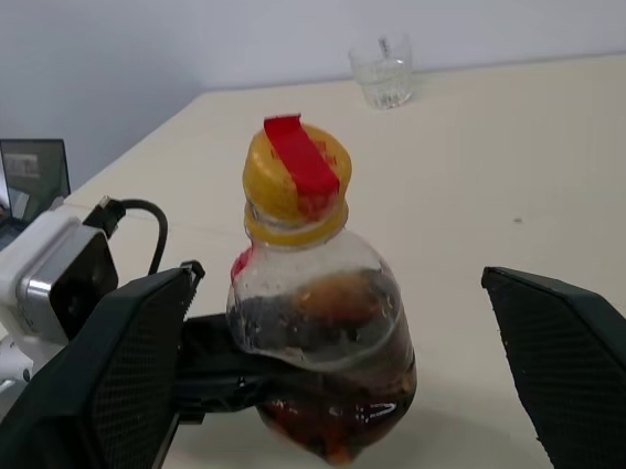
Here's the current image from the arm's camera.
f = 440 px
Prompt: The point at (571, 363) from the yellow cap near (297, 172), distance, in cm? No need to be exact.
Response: 7 cm.

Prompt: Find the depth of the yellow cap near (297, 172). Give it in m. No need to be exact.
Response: 0.11 m.

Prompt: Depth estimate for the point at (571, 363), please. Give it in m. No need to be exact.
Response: 0.07 m.

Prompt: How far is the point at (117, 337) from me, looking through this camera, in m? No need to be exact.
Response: 0.07 m.

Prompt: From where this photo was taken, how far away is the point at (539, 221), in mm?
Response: 365 mm.

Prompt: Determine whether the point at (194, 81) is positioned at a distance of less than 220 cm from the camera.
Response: Yes.

